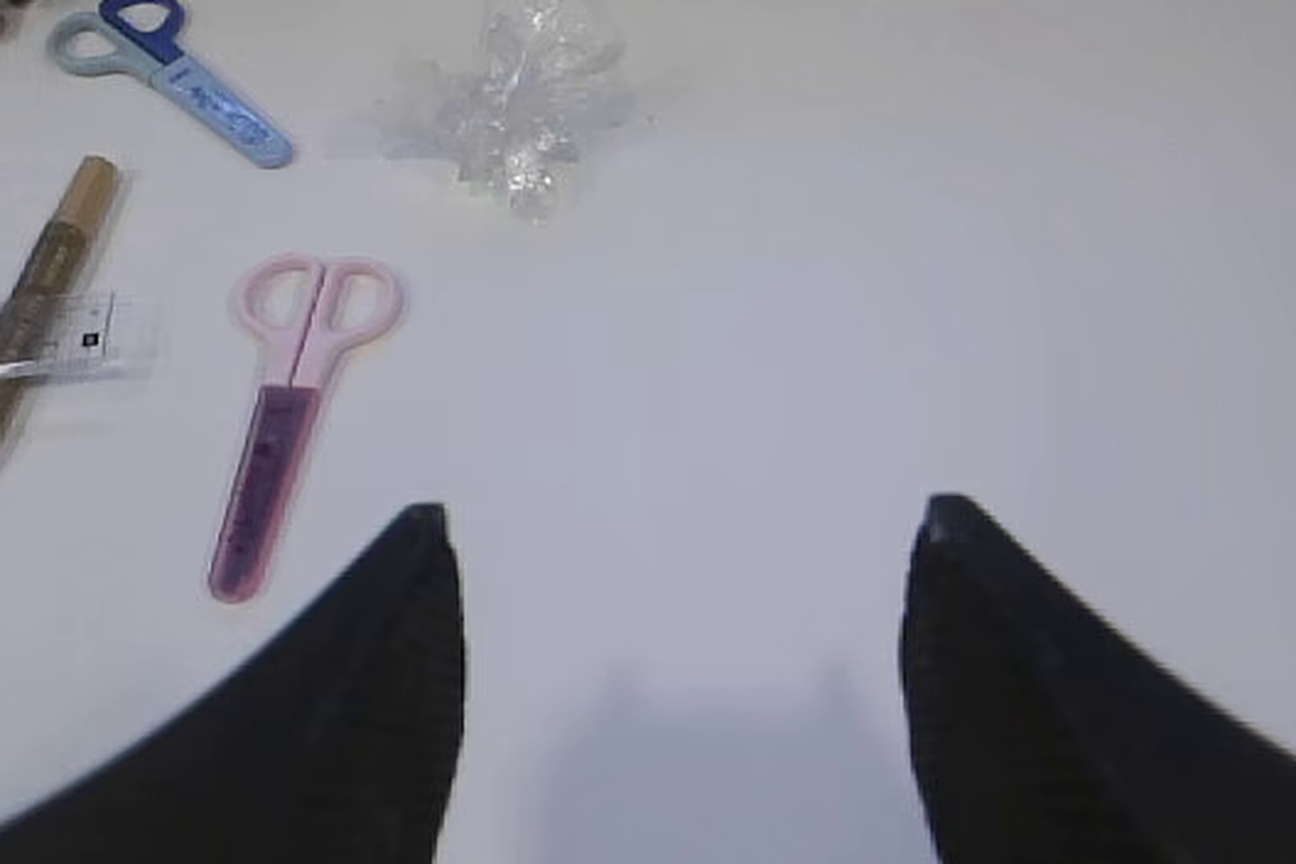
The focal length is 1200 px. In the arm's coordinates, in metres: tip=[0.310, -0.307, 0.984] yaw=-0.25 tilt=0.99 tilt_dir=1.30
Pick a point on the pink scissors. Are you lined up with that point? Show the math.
Pink scissors: pixel (305, 349)
Spot straight below the gripper: (635, 848)
Error right in the image ≈ -0.109 m
Error up in the image ≈ 0.152 m
Image right, in the arm's axes = (cos(yaw), sin(yaw)) = (cos(-0.25), sin(-0.25)) = (0.969, -0.247)
Image up, in the arm's axes = (-sin(yaw), cos(yaw)) = (0.247, 0.969)
Move = error right · image right + error up · image up = -0.109 · (0.969, -0.247) + 0.152 · (0.247, 0.969) = (-0.068, 0.174) m
Goal = tip + move = (0.310, -0.307) + (-0.068, 0.174) = (0.242, -0.133) m
Length of the move = √((-0.068)² + 0.174²) = 0.187 m
Lined up (within 0.02 m)? 0.187 ≥ 0.02, so no
